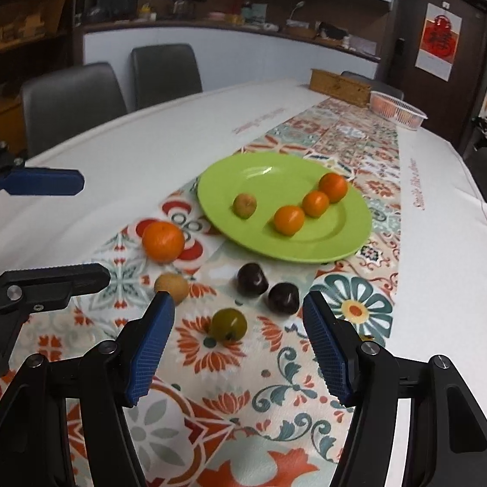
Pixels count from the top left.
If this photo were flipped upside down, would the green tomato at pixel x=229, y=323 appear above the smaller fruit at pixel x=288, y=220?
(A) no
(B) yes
B
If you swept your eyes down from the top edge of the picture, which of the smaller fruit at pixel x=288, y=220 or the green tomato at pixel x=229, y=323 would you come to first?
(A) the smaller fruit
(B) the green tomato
A
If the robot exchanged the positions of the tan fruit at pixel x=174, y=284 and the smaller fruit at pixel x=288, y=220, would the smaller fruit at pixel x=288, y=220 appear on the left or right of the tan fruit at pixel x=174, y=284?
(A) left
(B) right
A
